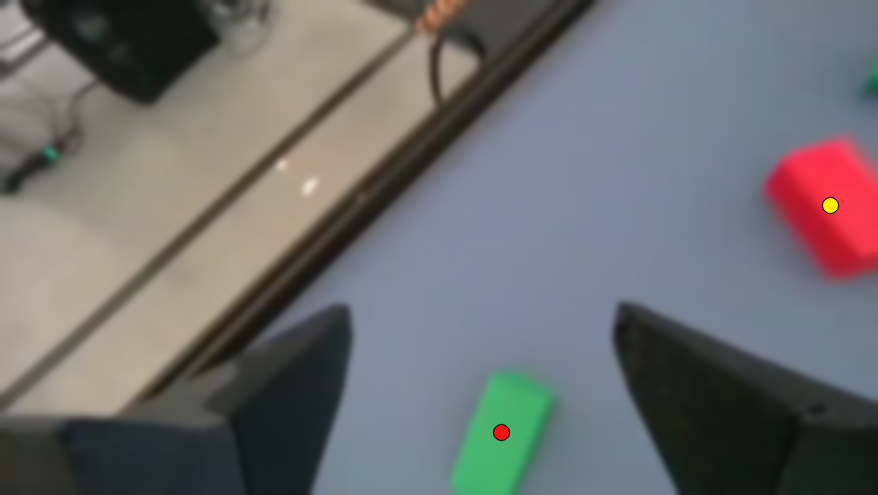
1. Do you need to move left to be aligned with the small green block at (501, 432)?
No.
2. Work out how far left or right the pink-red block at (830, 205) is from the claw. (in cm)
17.4 centimeters to the right.
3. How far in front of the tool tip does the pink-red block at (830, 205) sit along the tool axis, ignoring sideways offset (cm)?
Around 10.8 centimeters.
